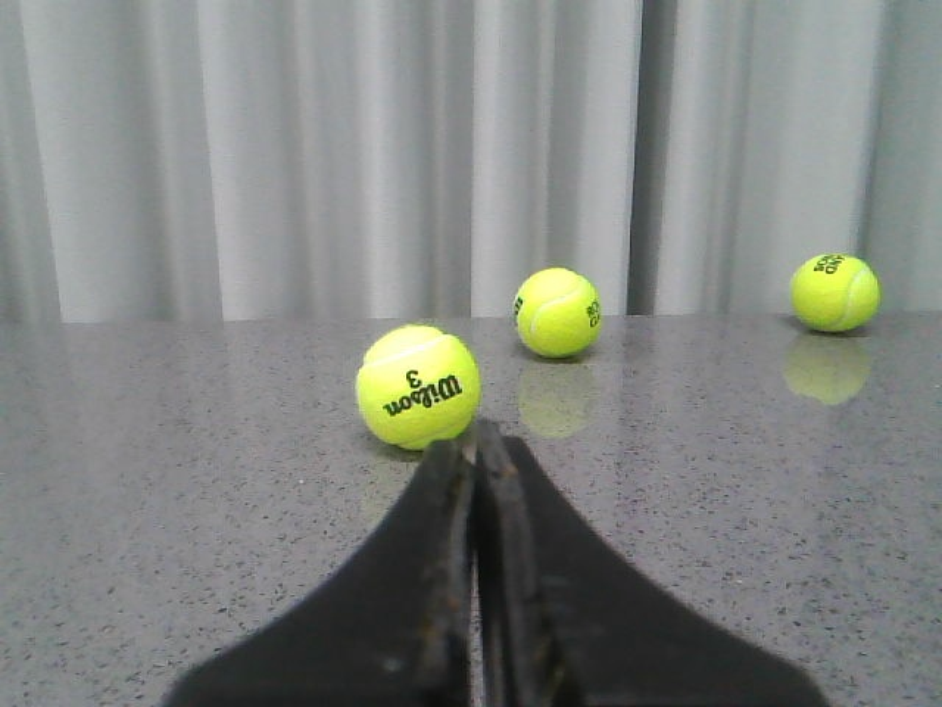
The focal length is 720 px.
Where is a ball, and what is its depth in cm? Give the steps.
Location: (417, 376)
Opposite edges: (356, 387), (480, 387)
Size in the image = 480 - 356 = 124 px
Physical size ~ 6.7 cm
Depth = focal length * physical size / size in the image = 720 * 6.7 / 124 = 38.9 cm
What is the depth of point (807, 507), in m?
0.339
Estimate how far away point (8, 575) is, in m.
0.295
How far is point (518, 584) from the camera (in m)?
0.081
